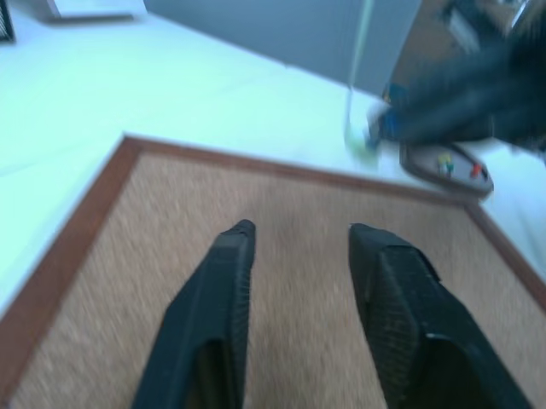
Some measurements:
**Question:** Not the pixel distance, the real one: how far is pixel <298, 322> from pixel <191, 243> in inches? Reply in plain English.
**Answer:** A string stretched from pixel <298, 322> to pixel <191, 243> would measure 2.7 inches.

**Question:** Is pixel <191, 243> further away from the camera than pixel <419, 132>?
**Answer:** Yep

**Question:** Say which is nearer to the lens: pixel <298, 322> or pixel <296, 262>. Reply in plain English.
**Answer:** Looking at pixel <298, 322> and pixel <296, 262>, what sits nearer the lens is pixel <298, 322>.

**Question:** How far does the camera sit from pixel <39, 271> in inches? Reply in plain English.
**Answer:** In camera coordinates, pixel <39, 271> has a depth of 5.7 inches.

**Question:** How far is pixel <452, 233> from me, looking through this camera in inches? Reply in plain English.
**Answer:** Pixel <452, 233> appears at a camera distance of 9.6 inches.

**Question:** depth of pixel <10, 384>
[inches] Reply in plain English.
**Answer:** Relative to the camera, pixel <10, 384> sits at a depth of 4.4 inches.

**Question:** Q: distance between pixel <296, 262> and pixel <10, 384> in inches? Reply in plain English.
**Answer:** The segment joining pixel <296, 262> and pixel <10, 384> has a length of 5.1 inches.

